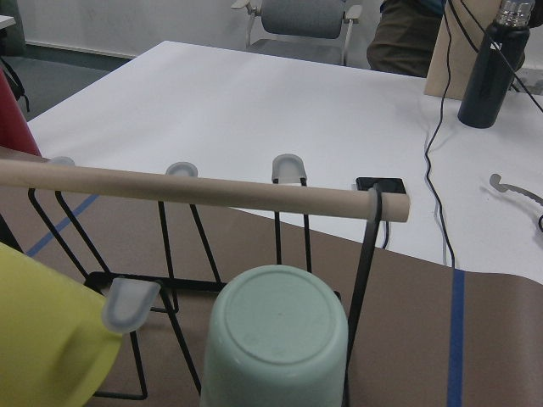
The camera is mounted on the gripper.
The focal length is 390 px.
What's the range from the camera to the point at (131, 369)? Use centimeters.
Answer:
30.2 centimeters from the camera.
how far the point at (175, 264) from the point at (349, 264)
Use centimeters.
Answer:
I'd say 16.9 centimeters.
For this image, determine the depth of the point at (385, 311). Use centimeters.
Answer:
The depth is 34.3 centimeters.
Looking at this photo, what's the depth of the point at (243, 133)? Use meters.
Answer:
Maybe 0.761 meters.
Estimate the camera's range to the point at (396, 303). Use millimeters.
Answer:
349 millimeters from the camera.
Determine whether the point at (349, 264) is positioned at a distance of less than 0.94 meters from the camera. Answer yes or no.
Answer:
Yes
